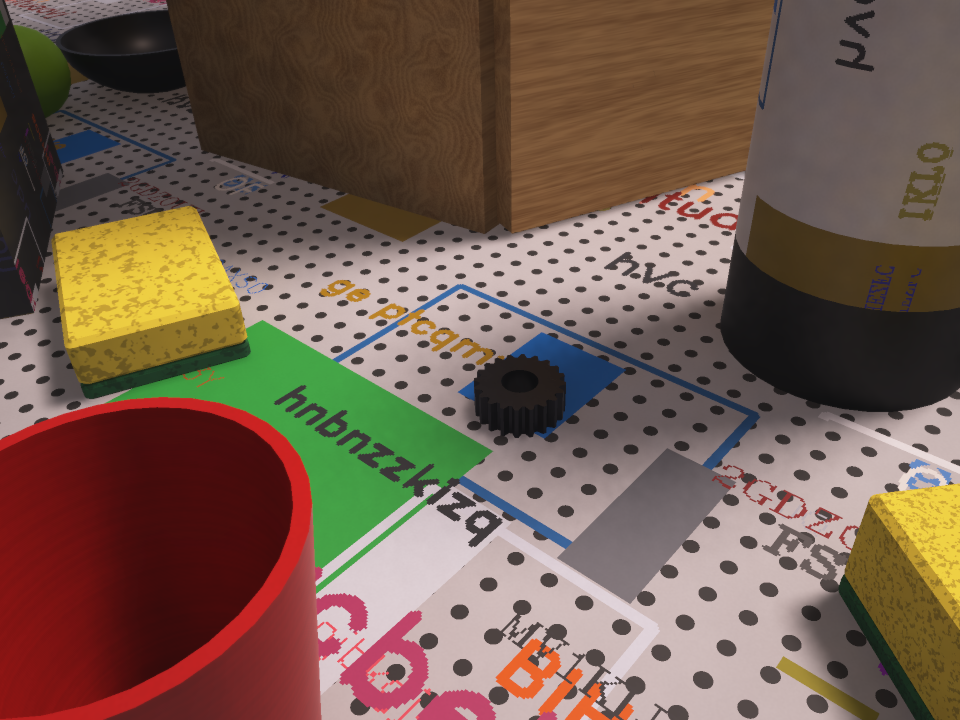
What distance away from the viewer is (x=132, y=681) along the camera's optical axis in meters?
0.179

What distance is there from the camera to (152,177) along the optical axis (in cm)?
45.5

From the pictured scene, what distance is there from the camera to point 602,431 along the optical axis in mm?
276

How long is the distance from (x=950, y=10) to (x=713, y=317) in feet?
0.468

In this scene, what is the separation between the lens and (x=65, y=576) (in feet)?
0.527

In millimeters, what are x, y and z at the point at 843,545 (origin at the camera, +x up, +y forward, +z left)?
(-52, 234, -102)

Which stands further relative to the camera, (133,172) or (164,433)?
(133,172)

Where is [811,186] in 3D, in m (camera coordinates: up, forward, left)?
(0.052, 0.250, -0.099)

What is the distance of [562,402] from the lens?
0.276 m

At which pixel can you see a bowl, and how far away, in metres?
(126, 40), 0.610 metres

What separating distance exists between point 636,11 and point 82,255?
250mm

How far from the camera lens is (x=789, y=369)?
0.933ft

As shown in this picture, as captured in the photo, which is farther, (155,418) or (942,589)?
(942,589)

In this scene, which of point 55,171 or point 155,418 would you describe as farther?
point 55,171

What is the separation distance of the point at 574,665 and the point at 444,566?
46 millimetres

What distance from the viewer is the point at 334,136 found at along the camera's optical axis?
0.416 m

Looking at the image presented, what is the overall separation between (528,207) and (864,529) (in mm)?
221

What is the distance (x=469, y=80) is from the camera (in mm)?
352
